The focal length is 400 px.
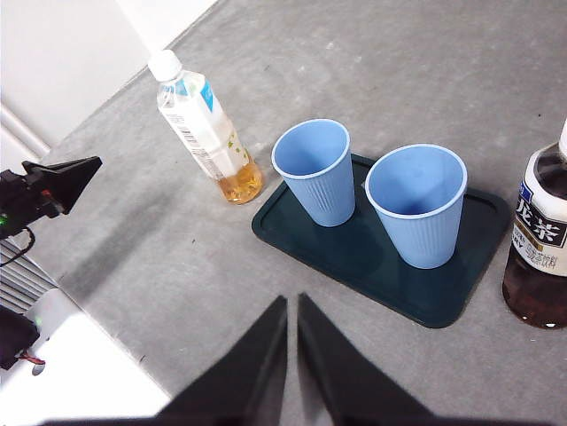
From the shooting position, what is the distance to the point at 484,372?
33.9 centimetres

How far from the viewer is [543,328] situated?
0.34 m

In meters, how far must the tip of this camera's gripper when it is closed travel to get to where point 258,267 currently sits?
0.36

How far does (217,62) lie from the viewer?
80.2 centimetres

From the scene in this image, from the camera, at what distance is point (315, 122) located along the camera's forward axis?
0.43 m

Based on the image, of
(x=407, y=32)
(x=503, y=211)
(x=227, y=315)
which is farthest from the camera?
(x=407, y=32)

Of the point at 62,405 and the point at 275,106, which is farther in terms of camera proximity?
the point at 275,106

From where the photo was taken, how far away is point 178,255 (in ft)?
1.75

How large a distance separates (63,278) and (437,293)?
1.662 ft

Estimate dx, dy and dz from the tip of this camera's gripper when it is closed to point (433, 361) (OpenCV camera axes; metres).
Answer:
(0.126, 0.103, 0.233)

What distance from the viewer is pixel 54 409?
1.487 feet

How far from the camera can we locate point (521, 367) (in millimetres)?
332

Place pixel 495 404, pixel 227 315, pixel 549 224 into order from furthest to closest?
pixel 227 315
pixel 495 404
pixel 549 224

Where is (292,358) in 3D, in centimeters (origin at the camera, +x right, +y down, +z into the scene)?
(0.2, 14.6, 39.8)

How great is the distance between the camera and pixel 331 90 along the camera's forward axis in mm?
631

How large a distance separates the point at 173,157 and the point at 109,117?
0.25 m

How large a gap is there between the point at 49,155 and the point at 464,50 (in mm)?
778

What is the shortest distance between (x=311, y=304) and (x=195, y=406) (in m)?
0.05

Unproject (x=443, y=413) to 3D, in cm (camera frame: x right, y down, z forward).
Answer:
(12.6, 16.6, 33.1)

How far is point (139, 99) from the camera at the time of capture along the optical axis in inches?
32.20

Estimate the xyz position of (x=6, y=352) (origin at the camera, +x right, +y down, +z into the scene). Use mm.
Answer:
(-357, 178, 502)

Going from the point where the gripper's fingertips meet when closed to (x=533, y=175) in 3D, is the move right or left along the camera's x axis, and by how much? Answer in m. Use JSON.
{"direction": "right", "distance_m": 0.144}

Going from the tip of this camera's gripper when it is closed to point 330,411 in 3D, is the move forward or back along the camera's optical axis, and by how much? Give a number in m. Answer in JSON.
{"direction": "back", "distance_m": 0.050}

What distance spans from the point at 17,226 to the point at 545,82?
64.7 cm

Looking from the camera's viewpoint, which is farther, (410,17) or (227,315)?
(410,17)

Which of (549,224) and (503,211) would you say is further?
(503,211)

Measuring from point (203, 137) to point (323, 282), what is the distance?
21.2cm
